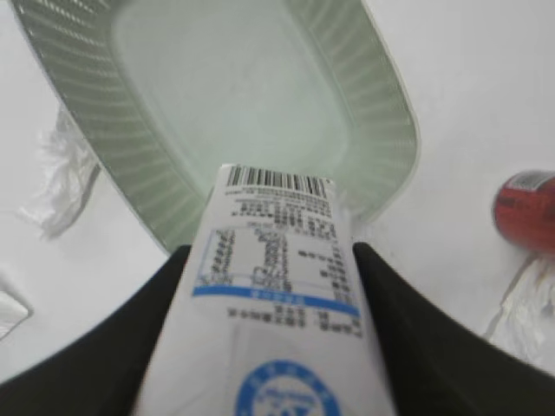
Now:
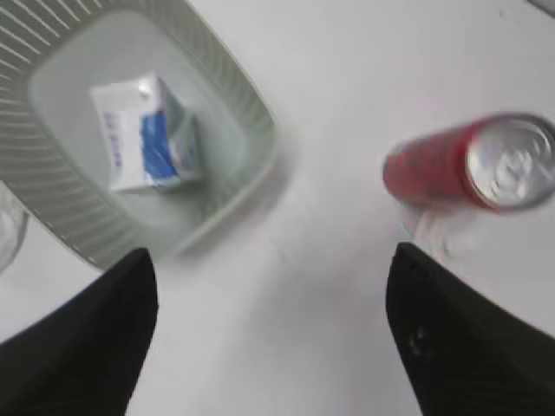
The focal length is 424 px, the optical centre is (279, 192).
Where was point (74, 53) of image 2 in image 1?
out of view
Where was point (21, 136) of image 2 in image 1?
[103, 88]
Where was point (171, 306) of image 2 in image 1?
hidden
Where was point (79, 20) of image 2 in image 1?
out of view
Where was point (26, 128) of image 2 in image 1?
[108, 79]
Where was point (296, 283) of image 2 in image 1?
hidden
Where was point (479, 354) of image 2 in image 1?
on the gripper
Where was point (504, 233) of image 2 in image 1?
out of view
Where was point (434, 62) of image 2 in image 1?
out of view
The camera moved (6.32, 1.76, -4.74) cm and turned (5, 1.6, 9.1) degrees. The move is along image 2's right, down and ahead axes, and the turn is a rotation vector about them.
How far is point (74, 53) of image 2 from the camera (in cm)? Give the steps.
Match in image 1: out of view, so can't triangulate
Estimated depth ≈ 33.2 cm
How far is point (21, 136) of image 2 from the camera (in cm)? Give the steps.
Match in image 1: (103, 88)
Lens distortion: small
Corrected for the turn = (103, 88) rotated by (-5, -1.6, -9.1) degrees = (80, 155)
Shift in x = 80 − 21 = 59 px
Pixels from centre = 80 − 279 = -199 px
Depth = (focal length × move right − pixels from centre × move ahead) / shift = (424 × 6.32 − (-199) × (-4.74)) / 59 = (2679.68 − 943.26) / 59 = 1736.42 / 59 = 29.4 cm
